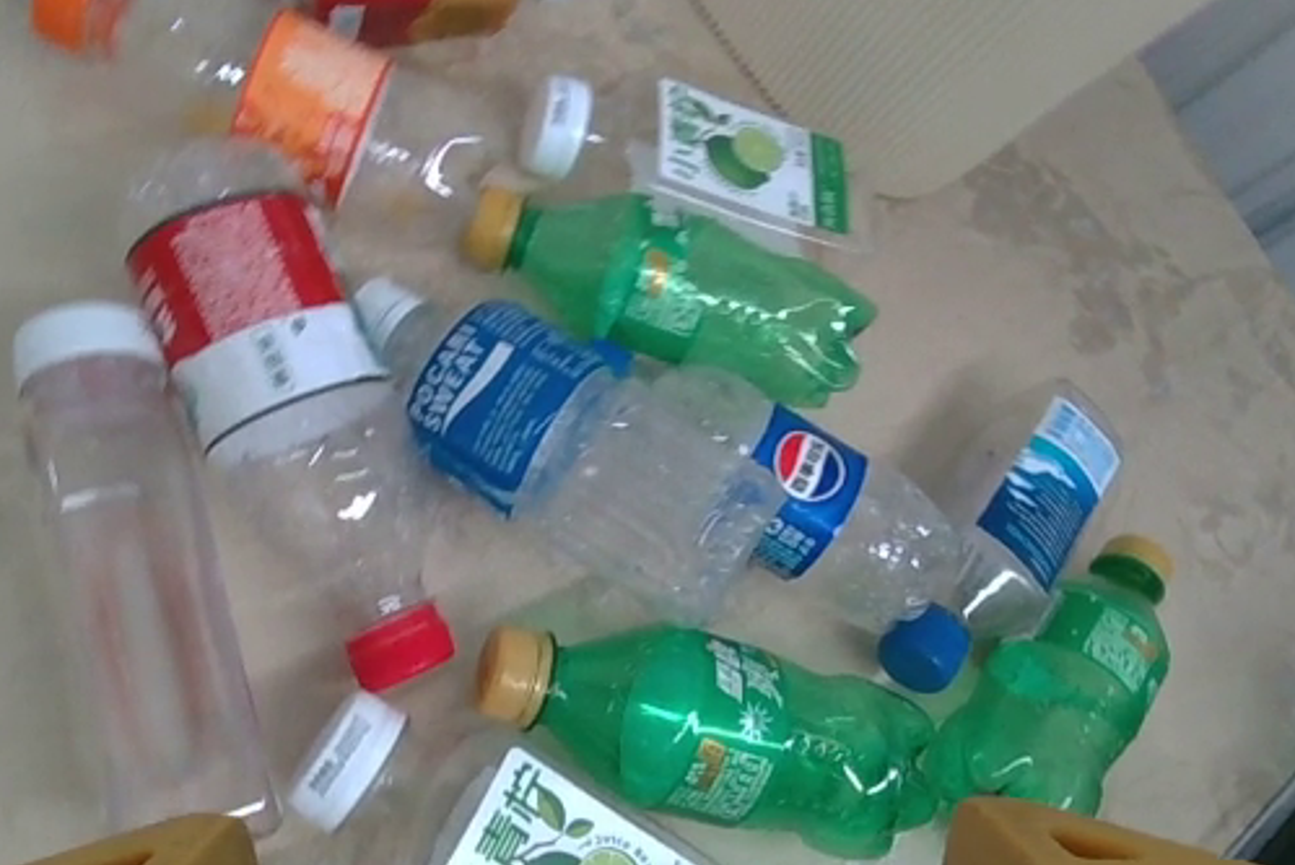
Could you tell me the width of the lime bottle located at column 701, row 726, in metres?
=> 0.057 m
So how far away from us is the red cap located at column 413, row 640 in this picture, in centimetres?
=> 31.0 cm
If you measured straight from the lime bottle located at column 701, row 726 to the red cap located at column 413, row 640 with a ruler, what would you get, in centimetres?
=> 9.3 cm
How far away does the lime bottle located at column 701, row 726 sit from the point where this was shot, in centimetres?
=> 31.3 cm
